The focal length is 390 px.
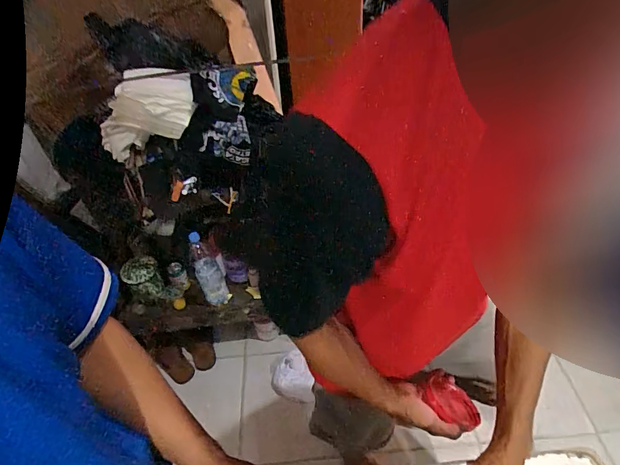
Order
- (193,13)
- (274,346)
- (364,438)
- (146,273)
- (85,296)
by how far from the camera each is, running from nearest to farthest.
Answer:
(85,296) → (364,438) → (193,13) → (146,273) → (274,346)

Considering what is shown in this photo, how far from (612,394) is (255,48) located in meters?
1.719

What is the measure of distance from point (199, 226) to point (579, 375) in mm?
1450

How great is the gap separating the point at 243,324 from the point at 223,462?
1.112 meters

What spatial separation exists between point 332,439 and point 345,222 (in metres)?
0.661

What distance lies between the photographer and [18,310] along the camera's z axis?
1.283ft

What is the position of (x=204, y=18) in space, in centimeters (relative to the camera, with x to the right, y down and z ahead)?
(-31.9, -64.7, 118.7)

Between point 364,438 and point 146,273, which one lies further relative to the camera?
point 146,273

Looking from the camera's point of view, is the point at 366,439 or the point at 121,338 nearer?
the point at 121,338

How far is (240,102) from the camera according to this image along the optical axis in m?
1.199

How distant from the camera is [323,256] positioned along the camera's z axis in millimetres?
1409

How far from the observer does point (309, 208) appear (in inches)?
51.18

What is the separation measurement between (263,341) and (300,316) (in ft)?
0.782

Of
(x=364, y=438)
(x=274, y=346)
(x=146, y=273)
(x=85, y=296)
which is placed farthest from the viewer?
(x=274, y=346)

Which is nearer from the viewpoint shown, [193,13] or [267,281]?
[193,13]

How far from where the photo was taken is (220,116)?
3.887 ft

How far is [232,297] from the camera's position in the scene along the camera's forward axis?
149.6cm

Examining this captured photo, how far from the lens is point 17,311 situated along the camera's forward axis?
0.391 metres

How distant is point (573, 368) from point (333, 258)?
3.148ft

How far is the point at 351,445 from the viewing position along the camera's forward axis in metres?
0.882

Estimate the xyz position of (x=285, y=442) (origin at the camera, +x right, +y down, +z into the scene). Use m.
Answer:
(-0.085, 0.730, 1.367)

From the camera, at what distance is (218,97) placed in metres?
1.170

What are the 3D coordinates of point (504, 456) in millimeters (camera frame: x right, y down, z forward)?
(256, 295, 518)
